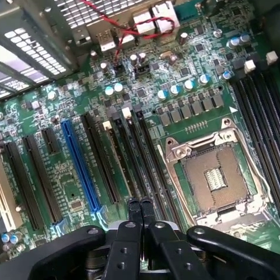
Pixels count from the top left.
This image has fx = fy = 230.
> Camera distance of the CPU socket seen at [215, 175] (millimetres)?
Depth: 216 millimetres.
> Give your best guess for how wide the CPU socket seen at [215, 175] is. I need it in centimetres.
7.9 centimetres, roughly.
